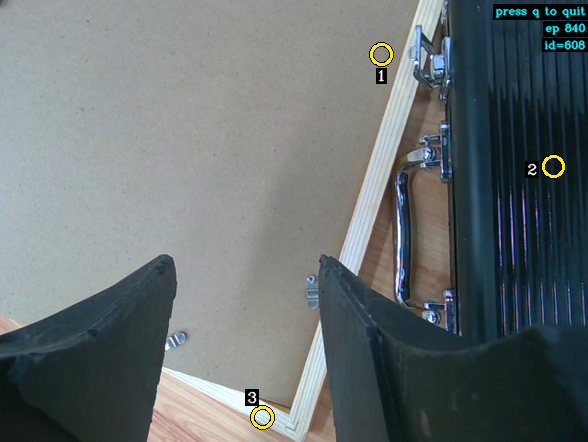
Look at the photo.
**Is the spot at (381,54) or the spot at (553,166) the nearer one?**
The closer one is the spot at (553,166).

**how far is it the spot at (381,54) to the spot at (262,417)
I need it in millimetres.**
approx 256 mm

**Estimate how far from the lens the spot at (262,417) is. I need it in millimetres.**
Estimated at 267 mm.

